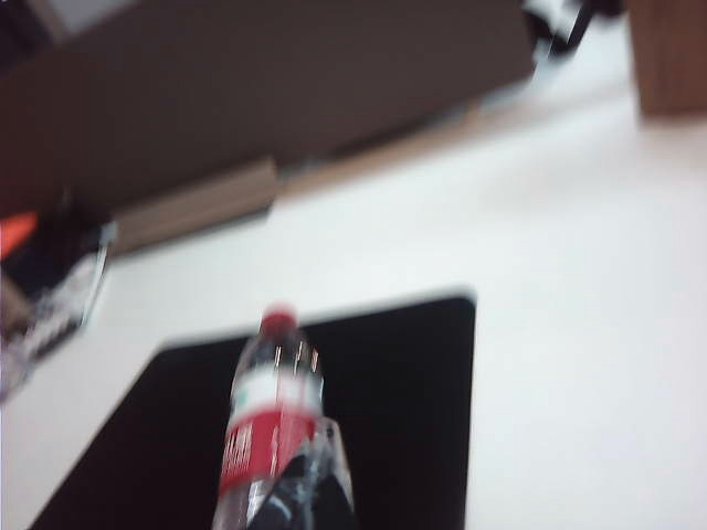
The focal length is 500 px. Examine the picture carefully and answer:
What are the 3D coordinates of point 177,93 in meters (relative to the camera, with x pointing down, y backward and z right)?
(-0.261, -0.773, -0.280)

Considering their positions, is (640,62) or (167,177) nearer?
(640,62)

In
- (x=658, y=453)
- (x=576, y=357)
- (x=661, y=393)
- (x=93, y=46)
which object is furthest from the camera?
(x=93, y=46)

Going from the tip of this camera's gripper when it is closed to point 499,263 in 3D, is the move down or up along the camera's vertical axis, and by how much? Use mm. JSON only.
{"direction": "up", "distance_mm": 37}

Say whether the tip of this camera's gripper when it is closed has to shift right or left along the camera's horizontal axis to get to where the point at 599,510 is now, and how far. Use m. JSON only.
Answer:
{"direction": "right", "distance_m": 0.125}

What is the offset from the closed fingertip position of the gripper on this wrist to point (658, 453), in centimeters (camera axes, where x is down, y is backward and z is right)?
(5.9, -15.9, 16.0)

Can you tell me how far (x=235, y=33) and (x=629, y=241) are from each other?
57.8 centimetres

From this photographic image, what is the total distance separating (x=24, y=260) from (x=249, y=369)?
2.305ft

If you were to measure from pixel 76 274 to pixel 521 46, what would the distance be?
775 millimetres

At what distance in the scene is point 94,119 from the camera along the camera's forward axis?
0.827 meters

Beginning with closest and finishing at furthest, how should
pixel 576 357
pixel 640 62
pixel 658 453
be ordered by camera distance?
pixel 658 453
pixel 576 357
pixel 640 62

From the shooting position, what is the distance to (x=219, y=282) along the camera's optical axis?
0.642 meters

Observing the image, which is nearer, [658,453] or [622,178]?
[658,453]

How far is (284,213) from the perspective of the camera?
28.99 inches

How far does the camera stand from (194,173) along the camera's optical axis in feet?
2.852

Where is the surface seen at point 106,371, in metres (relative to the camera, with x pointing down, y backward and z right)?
(0.123, -0.573, -0.287)

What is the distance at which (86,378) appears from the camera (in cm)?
58.1

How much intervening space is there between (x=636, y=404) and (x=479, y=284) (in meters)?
0.162

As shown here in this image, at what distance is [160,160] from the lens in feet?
2.821

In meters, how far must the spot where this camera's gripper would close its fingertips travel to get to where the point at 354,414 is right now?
0.268

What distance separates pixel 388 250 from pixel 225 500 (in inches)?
12.25

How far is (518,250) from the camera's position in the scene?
17.23 inches

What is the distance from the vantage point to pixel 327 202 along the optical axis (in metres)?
0.705

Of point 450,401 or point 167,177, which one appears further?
point 167,177

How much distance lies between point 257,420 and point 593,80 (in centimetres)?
61.0

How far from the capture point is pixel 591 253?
39.5 cm

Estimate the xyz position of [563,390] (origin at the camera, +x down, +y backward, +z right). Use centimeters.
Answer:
(7.7, -30.7, 12.4)
